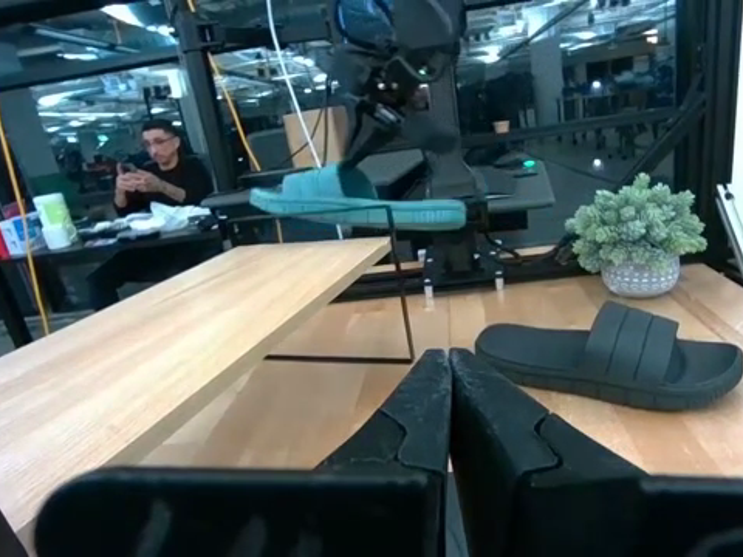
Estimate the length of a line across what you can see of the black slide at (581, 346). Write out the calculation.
Actual span ≈ 22.8 cm
Endpoints: (488, 328), (740, 377)
Apparent span = √((740 - 488)² + (377 - 328)²) = 257 px
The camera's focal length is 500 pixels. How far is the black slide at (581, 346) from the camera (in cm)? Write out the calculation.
Depth = focal length × actual span / apparent span = 500 × 22.8 / 257 = 44.4 cm
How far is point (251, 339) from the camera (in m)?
0.315
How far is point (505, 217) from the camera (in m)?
1.030
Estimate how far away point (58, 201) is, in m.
2.225
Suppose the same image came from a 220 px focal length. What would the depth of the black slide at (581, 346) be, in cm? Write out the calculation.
Depth = focal length × actual span / apparent span = 220 × 22.8 / 257 = 19.5 cm
